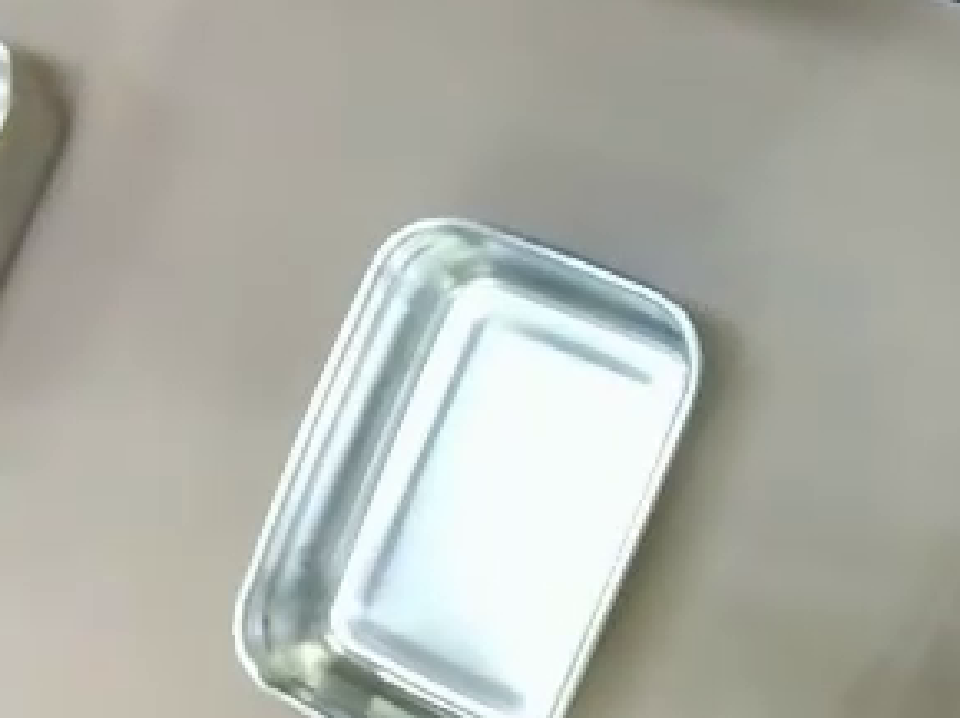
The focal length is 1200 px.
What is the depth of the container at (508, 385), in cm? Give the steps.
True size ≈ 12.8 cm
Opposite edges: (300, 437), (625, 569)
Size in the image = √((625 - 300)² + (569 - 437)²) = 351 px
Distance from the camera = focal length × true size / size in the image = 1200 × 12.8 / 351 = 43.8 cm
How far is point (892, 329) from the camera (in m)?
0.433
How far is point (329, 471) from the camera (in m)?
0.425
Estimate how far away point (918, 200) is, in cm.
43.6
